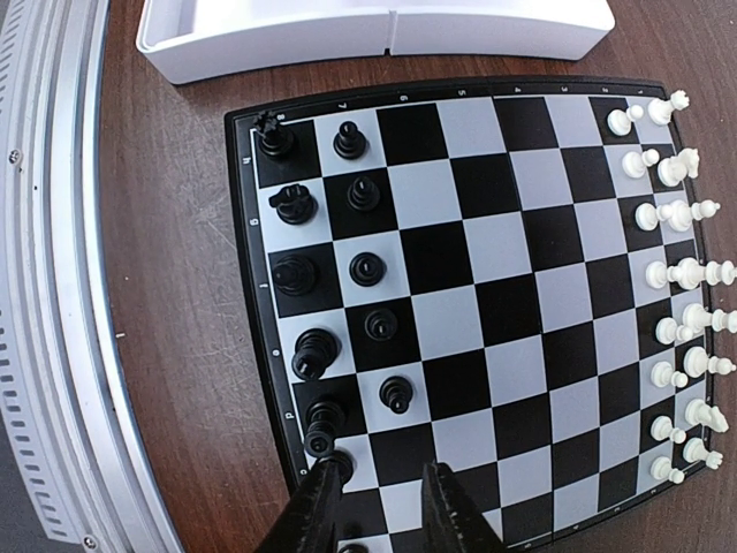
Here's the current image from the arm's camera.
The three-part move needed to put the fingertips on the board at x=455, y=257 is 4 centimetres right, 2 centimetres up and 11 centimetres forward.
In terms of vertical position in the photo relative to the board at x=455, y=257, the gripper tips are further down.
